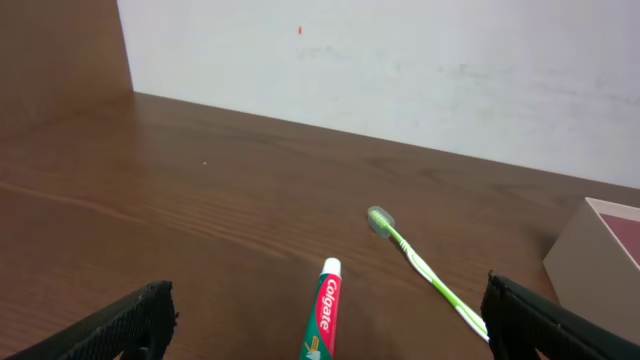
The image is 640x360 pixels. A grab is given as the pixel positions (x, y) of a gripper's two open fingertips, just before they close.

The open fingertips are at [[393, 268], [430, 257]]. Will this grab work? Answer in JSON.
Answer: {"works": true}

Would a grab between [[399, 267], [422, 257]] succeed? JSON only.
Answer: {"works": true}

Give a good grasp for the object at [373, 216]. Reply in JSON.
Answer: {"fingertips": [[393, 270], [421, 249]]}

